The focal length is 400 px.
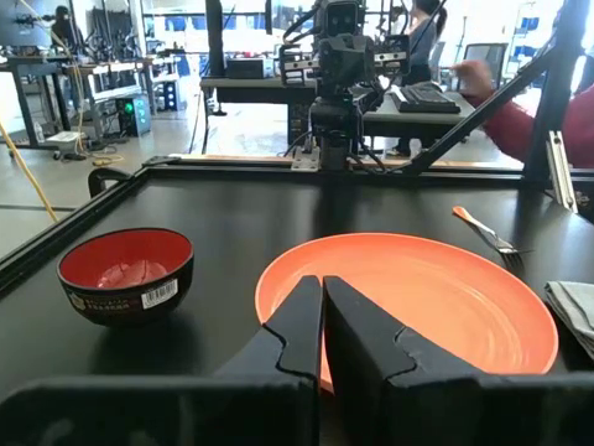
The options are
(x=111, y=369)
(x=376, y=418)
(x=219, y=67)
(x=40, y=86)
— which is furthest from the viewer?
(x=40, y=86)

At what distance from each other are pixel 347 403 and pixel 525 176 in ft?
2.581

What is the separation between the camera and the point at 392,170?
762 mm

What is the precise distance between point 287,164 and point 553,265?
0.500 metres

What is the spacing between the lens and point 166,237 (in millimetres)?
390

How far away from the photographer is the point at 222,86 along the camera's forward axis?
3.841 ft

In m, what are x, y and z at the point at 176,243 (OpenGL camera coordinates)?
(-0.116, -0.020, -0.381)

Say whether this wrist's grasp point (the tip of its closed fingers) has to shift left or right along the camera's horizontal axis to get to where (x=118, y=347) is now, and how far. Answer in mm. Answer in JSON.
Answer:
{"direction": "left", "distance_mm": 164}

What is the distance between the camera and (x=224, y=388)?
34 millimetres

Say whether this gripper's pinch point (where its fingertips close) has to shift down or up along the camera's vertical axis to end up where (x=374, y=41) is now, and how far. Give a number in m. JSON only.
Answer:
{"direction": "up", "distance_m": 0.271}

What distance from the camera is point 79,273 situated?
35.4 centimetres

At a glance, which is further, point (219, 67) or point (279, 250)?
point (219, 67)

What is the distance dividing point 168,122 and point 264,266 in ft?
17.139

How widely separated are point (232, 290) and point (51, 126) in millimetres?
4970

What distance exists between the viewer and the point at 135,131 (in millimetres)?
4552

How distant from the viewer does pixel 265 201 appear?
2.165 feet

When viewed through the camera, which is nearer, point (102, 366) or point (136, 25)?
point (102, 366)

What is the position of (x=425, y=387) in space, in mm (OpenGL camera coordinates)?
(15, -19, -47)

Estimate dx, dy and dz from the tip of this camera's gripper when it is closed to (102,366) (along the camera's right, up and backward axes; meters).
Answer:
(-0.168, -0.098, -0.213)

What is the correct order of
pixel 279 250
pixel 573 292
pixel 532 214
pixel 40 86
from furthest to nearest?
pixel 40 86
pixel 532 214
pixel 279 250
pixel 573 292

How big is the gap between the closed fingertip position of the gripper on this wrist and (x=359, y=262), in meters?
0.343

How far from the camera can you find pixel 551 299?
1.299 feet

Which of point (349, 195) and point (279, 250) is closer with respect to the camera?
point (279, 250)

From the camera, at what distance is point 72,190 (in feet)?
10.441

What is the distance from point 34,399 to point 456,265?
0.439 m

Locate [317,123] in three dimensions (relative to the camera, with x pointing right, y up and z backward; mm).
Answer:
(36, 182, -736)

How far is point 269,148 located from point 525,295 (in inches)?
113.04
